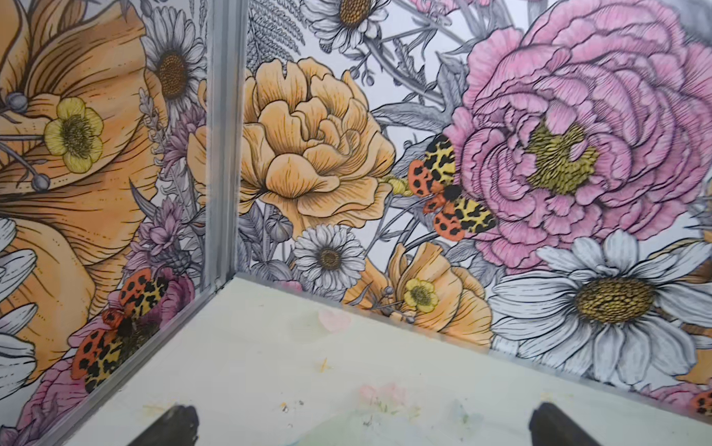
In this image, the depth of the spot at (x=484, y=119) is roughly 479mm.
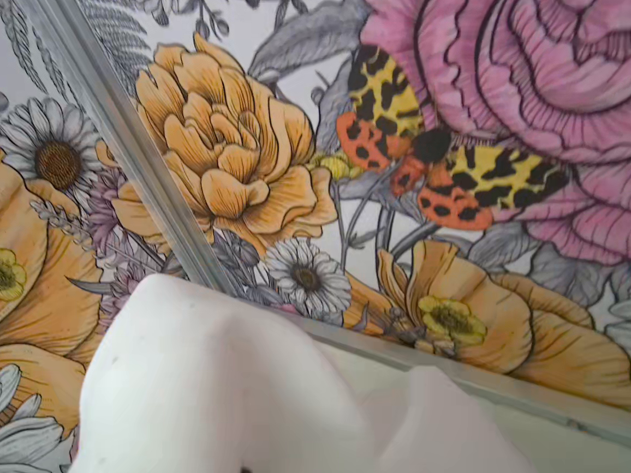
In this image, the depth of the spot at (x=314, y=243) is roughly 436mm.
